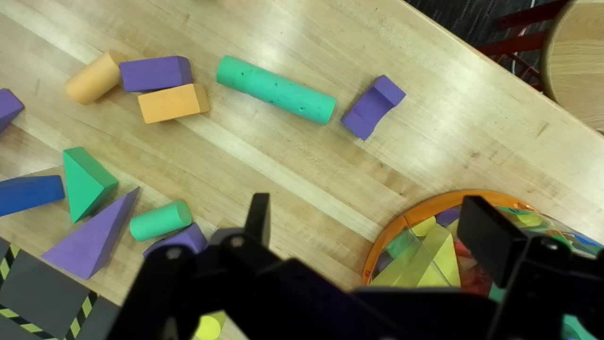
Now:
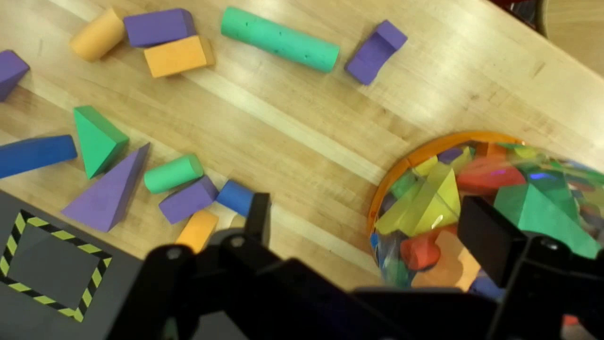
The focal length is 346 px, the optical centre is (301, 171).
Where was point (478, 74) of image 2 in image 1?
[479, 132]
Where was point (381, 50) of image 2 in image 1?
[379, 105]
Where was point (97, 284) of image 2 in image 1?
[87, 314]
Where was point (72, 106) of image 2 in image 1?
[64, 147]
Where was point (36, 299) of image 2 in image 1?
[23, 327]
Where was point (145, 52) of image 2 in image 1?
[139, 97]
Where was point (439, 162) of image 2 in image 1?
[436, 224]
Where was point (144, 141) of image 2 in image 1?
[134, 186]
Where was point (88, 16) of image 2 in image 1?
[87, 59]
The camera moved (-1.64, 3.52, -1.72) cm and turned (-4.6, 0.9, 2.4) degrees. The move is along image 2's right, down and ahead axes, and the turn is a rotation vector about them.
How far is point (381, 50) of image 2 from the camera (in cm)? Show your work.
In image 1: (379, 105)
Lens distortion: small
Without the rotation = (379, 105) rotated by (4.6, -0.9, -2.4) degrees = (371, 73)
Disparity in y = 73 − 50 = 23 px
Pixels from centre = 73 − 171 = -98 px
Depth = (focal length × move down − pixels from centre × move ahead) / disparity = (346 × 3.52 − (-98) × (-1.72)) / 23 = (1217.92 − 168.56) / 23 = 1049.36 / 23 = 45.6 cm
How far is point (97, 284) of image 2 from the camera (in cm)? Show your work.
In image 1: (87, 314)
Lens distortion: small
Without the rotation = (87, 314) rotated by (4.6, -0.9, -2.4) degrees = (92, 292)
Disparity in y = 292 − 284 = 8 px, too small to triangulate
Depth by eye ≈ 172.0 cm
